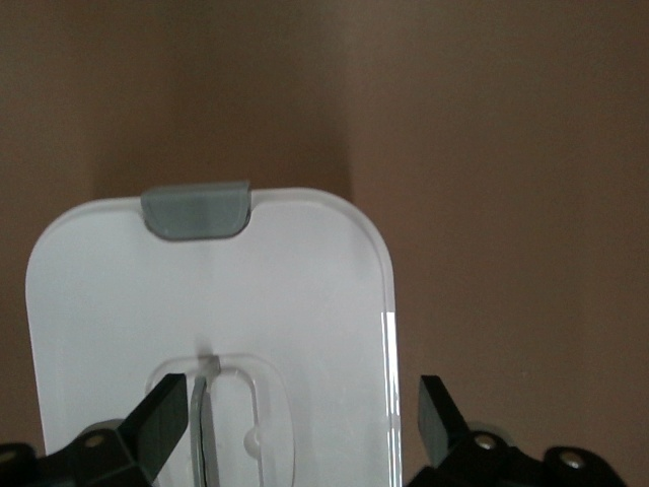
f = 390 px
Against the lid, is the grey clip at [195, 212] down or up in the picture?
up
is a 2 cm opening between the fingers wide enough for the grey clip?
no
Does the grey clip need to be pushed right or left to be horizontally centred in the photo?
right
